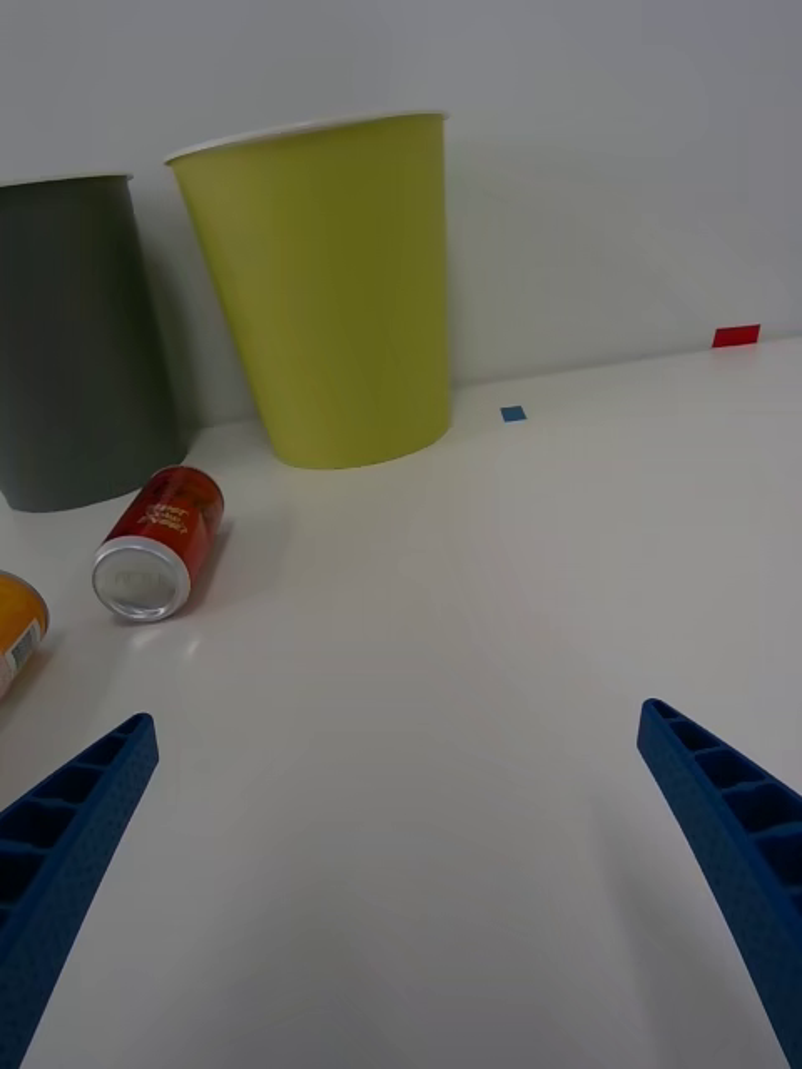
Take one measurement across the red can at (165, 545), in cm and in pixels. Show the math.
Physical size ≈ 5.0 cm
Edges: (117, 521), (202, 564)
Size in pixels = √((202 − 117)² + (564 − 521)²) = 95 px
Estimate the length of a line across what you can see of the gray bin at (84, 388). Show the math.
Physical size ≈ 23.8 cm
Edges: (92, 176), (92, 501)
Size in pixels = 501 − 176 = 325 px
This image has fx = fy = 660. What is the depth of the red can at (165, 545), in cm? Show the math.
Distance = focal length × physical size / size in pixels = 660 × 5.0 / 95 = 34.7 cm
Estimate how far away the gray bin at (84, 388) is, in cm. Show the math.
Distance = focal length × physical size / size in pixels = 660 × 23.8 / 325 = 48.3 cm
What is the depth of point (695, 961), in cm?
17.1
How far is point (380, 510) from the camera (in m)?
0.440
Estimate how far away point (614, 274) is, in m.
0.615
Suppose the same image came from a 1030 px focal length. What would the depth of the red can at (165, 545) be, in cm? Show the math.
Distance = focal length × physical size / size in pixels = 1030 × 5.0 / 95 = 54.2 cm
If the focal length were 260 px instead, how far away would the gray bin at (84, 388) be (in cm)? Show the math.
Distance = focal length × physical size / size in pixels = 260 × 23.8 / 325 = 19.0 cm
